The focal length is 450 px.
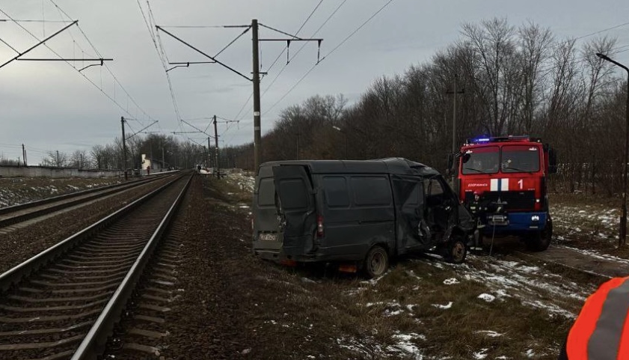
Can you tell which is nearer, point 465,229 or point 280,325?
point 280,325

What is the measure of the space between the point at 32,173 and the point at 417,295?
169 feet

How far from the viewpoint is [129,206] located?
20373mm

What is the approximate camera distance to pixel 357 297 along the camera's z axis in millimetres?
7641

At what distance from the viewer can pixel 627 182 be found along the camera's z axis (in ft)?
76.1

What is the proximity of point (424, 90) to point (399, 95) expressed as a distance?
17.5ft

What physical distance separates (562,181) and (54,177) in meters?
50.7

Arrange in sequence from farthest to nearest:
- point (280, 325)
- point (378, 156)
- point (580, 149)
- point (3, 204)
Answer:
point (378, 156), point (580, 149), point (3, 204), point (280, 325)

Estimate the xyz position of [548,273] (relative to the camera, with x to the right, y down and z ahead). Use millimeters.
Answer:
(5464, 2182, 10387)

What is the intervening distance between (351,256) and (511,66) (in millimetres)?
45076

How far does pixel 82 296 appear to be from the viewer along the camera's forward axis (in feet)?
22.7

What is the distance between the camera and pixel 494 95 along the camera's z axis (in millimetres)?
46702

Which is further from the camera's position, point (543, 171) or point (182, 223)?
point (182, 223)

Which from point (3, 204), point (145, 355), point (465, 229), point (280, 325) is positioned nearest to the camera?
point (145, 355)

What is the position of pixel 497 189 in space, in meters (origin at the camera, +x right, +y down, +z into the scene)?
(5.31, 0.28, 12.90)

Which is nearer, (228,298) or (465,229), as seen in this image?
(228,298)

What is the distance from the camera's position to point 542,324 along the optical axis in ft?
19.4

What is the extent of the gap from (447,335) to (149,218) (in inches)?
555

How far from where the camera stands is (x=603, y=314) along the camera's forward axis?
1189mm

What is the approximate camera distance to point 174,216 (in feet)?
59.2

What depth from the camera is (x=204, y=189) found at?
37.6m

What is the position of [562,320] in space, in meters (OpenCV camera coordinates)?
(3.36, 1.90, 6.02)

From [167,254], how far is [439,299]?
6352mm
